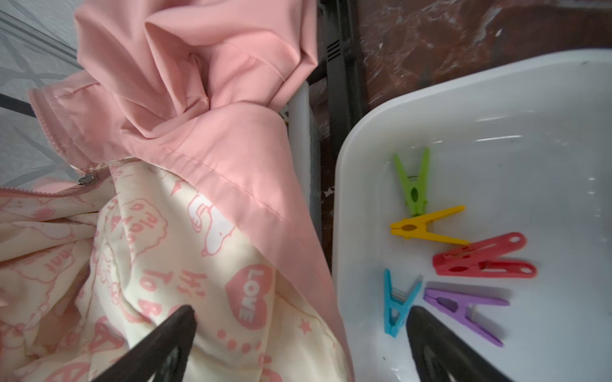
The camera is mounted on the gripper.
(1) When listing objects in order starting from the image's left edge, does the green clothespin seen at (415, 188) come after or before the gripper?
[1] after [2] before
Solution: [1] after
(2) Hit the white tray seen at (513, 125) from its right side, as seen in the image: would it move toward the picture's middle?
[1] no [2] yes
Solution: [2] yes
